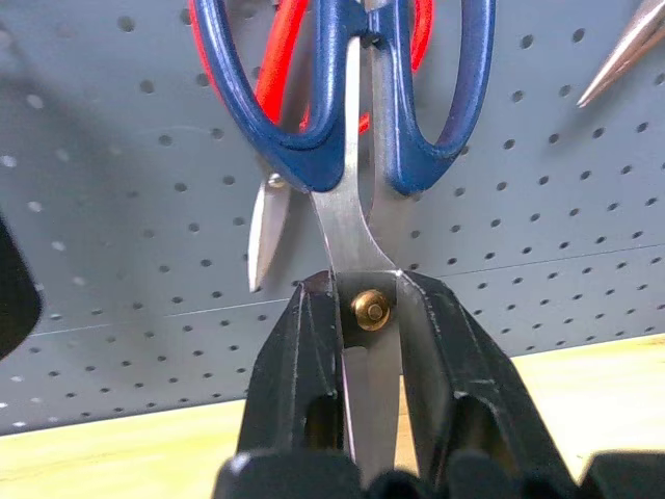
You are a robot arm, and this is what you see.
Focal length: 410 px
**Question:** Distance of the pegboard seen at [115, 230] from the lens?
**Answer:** about 0.219 m

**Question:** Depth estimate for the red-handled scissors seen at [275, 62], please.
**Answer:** about 0.156 m

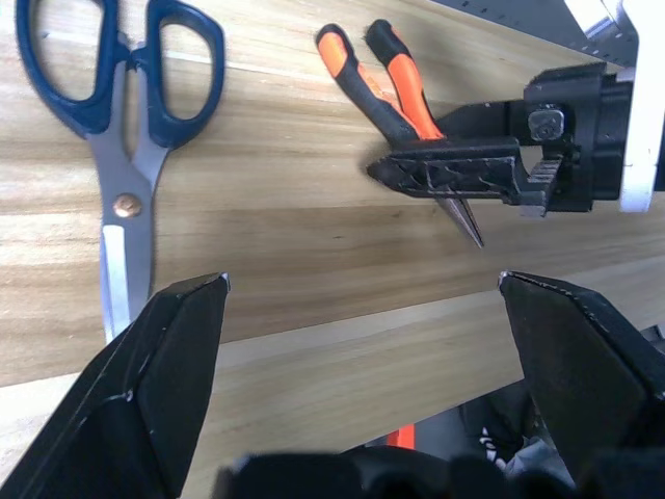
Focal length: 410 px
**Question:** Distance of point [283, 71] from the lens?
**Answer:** about 0.214 m

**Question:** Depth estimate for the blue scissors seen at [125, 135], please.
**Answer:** about 0.162 m

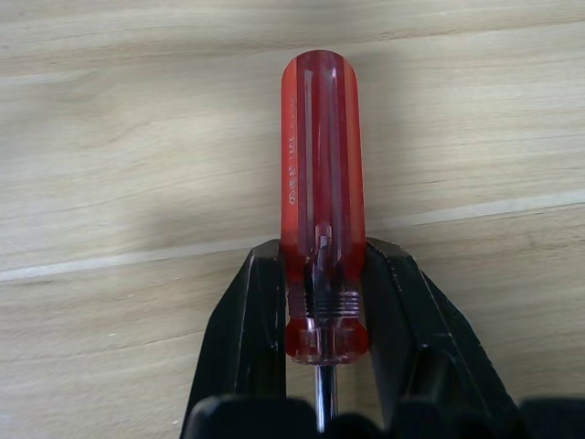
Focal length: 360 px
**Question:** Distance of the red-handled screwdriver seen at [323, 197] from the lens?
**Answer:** about 0.091 m

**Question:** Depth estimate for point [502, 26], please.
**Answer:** about 0.131 m

